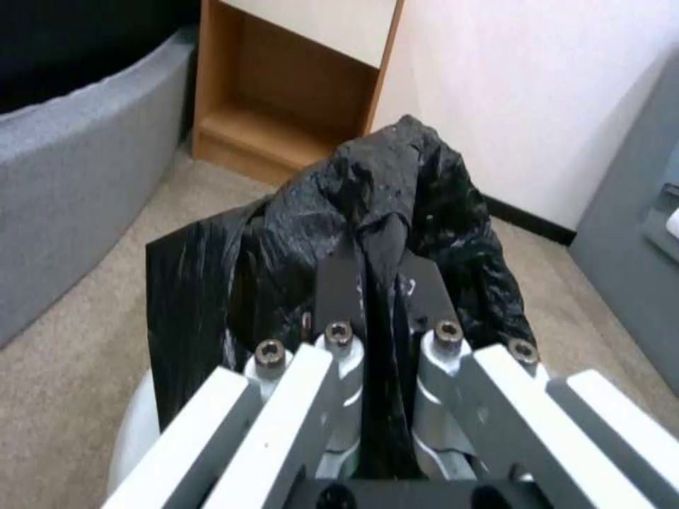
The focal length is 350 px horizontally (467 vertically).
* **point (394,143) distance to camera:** 158 mm
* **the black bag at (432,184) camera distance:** 161 mm
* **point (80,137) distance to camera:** 434 mm
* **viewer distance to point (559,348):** 788 mm
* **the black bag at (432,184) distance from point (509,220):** 1203 mm
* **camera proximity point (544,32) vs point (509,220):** Point (544,32)
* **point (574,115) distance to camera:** 1098 mm
